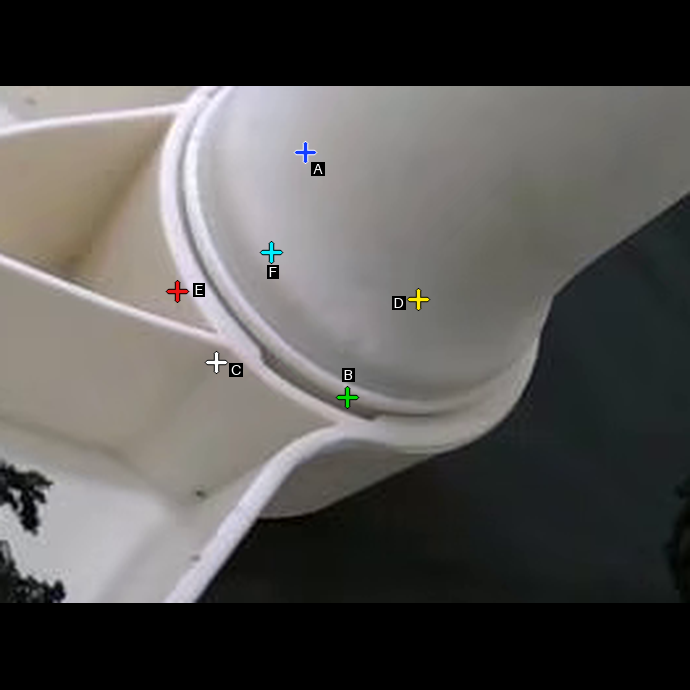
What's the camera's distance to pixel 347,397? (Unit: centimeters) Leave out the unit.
14.4
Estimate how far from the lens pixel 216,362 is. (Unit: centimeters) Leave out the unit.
14.3
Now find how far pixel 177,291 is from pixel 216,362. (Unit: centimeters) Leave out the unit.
1.2
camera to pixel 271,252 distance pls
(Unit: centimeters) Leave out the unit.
13.9
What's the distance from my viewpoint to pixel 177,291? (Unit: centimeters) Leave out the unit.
14.7
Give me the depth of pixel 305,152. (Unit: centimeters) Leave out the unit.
13.3
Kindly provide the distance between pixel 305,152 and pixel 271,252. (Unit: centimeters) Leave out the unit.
1.4
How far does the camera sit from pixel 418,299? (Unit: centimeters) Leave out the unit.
13.6
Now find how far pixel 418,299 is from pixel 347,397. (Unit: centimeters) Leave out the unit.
1.7
